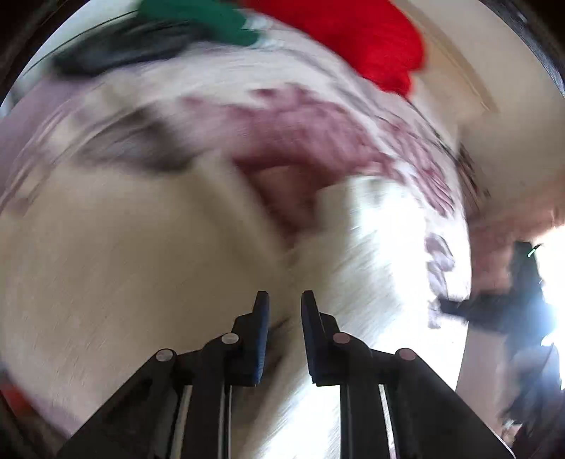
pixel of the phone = Not in frame.
the point at <218, 269> depth value (centimeters) = 20.6
the bed at <300, 141> z-depth (centimeters) = 31.3
